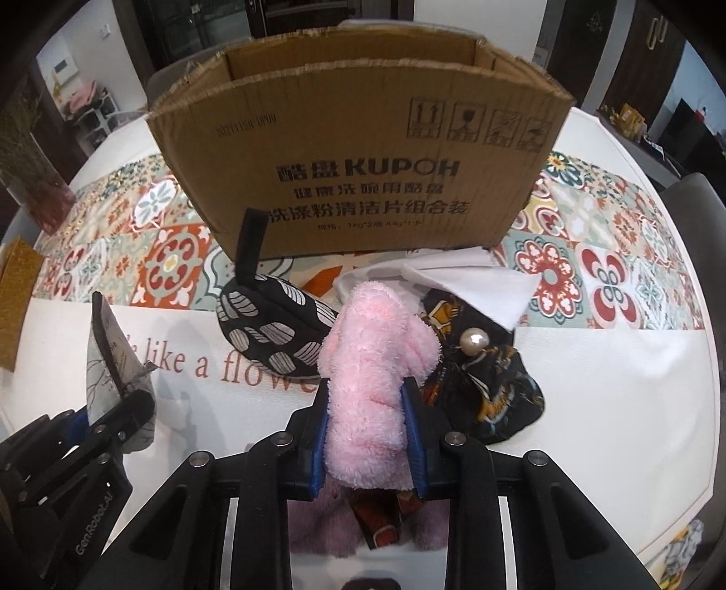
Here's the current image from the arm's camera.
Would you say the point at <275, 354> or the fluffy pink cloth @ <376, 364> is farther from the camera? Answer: The point at <275, 354>.
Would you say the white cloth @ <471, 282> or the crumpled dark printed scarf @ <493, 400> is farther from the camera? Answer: The white cloth.
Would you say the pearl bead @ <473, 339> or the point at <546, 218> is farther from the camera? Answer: The point at <546, 218>.
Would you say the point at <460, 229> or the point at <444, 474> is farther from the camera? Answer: The point at <460, 229>.
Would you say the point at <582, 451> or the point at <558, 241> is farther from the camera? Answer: The point at <558, 241>.
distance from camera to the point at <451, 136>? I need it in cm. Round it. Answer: ~12 cm.
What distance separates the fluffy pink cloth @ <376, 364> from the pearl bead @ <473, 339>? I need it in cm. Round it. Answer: ~8 cm.
